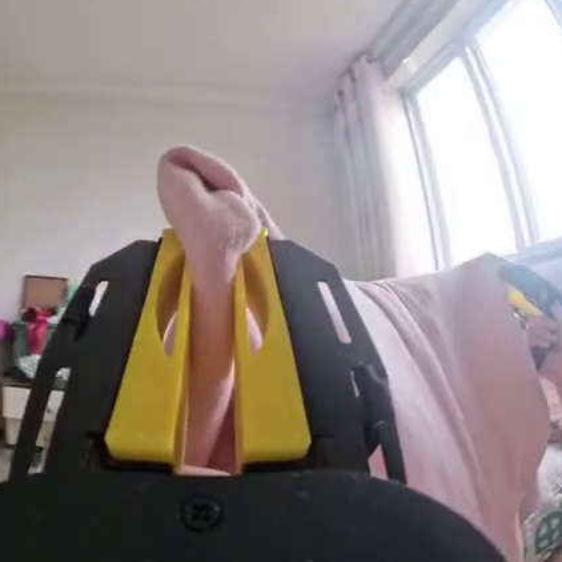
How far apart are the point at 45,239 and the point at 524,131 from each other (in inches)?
118.23

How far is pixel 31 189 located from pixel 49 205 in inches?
7.75

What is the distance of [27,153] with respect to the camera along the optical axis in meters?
2.21

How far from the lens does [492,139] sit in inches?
73.95

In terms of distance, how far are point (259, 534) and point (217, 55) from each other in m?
2.90

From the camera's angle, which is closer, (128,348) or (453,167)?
(128,348)

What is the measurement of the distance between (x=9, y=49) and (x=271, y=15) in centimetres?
189.1

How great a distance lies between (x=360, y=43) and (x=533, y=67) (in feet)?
4.30

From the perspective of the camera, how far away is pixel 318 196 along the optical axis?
9.800 ft

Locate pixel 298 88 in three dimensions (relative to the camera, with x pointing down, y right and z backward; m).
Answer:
(-1.611, 0.194, -2.906)

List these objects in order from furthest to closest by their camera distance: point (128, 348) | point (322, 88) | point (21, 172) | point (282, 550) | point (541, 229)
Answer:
point (322, 88), point (21, 172), point (541, 229), point (128, 348), point (282, 550)

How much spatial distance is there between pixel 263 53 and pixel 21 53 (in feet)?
5.95

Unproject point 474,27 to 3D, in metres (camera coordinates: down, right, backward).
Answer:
(-1.445, 1.253, -1.786)

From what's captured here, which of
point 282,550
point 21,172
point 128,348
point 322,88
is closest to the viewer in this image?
point 282,550

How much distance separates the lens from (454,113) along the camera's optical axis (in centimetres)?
216.6

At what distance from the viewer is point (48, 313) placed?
6.131 feet

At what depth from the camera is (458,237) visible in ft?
7.40

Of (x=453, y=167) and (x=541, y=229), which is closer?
(x=541, y=229)

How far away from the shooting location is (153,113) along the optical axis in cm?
264.6

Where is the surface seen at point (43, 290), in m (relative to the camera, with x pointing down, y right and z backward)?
(0.110, -1.515, -2.098)

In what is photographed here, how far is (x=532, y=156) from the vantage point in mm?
1672

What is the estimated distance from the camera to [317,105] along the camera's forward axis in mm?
3173
